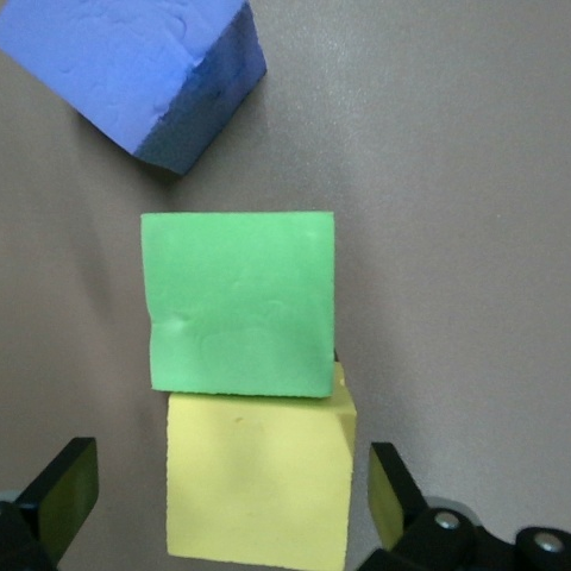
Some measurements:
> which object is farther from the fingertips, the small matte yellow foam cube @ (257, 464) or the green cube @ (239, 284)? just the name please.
the green cube
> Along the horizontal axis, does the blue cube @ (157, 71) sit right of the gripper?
no
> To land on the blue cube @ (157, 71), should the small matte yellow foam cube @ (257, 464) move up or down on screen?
up
